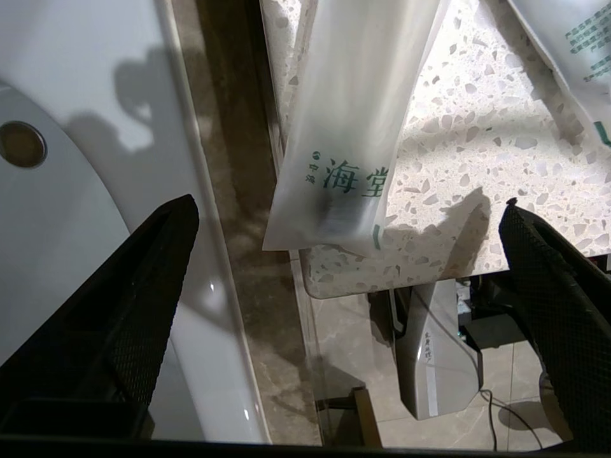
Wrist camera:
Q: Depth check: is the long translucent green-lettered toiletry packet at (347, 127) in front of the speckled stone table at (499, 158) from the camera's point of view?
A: Yes.
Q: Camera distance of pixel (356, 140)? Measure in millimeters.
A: Depth: 115 mm.
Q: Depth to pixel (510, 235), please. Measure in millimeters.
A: About 119 mm from the camera.
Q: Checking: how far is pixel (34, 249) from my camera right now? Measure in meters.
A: About 0.841 m from the camera.
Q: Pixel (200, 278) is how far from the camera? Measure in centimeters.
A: About 42.9 cm.
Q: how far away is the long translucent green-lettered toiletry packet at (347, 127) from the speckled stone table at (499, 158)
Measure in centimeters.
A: Straight line: 5.6 cm.
